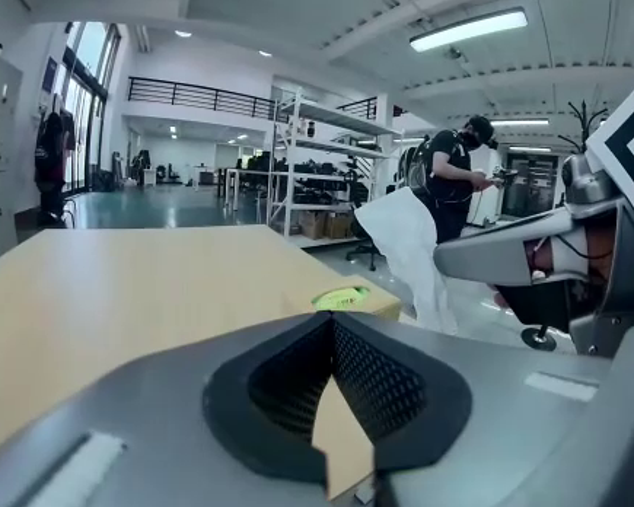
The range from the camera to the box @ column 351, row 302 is 1.0 feet.
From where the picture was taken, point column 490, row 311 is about 5.4 feet away.
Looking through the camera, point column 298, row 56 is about 7.0 feet away.
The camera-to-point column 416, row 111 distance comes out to 11.6 feet.
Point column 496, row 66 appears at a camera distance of 5.6 feet.
